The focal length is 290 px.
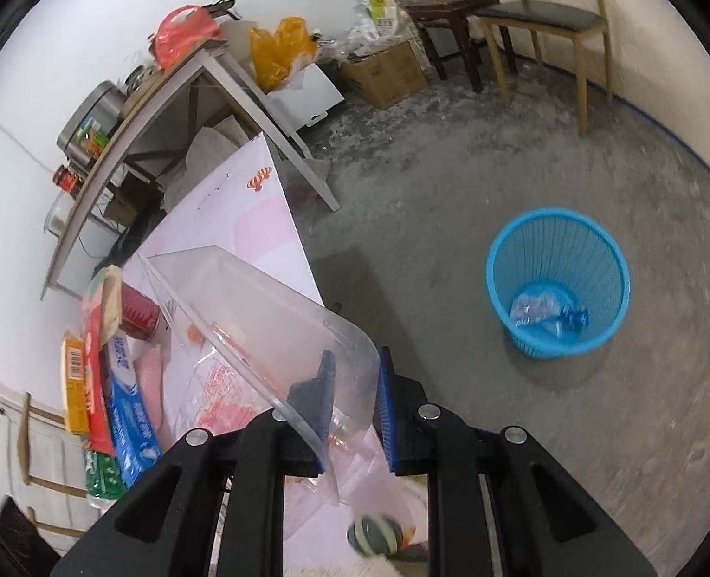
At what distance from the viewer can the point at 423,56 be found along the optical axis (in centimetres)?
109.6

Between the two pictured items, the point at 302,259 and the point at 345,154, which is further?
the point at 345,154

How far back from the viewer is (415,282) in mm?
717

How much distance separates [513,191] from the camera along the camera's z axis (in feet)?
2.231

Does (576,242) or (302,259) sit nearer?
(302,259)

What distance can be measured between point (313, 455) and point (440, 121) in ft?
3.872

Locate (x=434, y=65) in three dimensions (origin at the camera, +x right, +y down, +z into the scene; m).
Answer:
(0.393, -1.097, 1.055)

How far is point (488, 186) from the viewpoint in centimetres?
72.7

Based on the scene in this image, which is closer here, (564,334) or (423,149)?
(564,334)

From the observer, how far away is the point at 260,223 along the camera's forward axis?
0.934 ft

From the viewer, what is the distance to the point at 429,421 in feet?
0.236

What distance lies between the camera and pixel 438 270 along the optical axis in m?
0.696

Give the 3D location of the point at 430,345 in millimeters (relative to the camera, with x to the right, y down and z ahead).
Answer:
(172, 128, 626)

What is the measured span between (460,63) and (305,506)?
1.745 metres

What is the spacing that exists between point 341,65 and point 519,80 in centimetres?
86.6

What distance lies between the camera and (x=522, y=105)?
79.1 centimetres

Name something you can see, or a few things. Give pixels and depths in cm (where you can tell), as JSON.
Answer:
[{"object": "wooden chair", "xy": [542, 15]}, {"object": "crushed bottle", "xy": [546, 314], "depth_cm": 50.1}, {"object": "tilted container", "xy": [263, 316]}, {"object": "cardboard box", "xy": [384, 75], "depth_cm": 103.4}, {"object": "green striped ball", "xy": [372, 534], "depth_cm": 10.8}, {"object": "blue mesh trash basket", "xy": [558, 279]}]

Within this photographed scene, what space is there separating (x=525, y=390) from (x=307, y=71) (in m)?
1.630
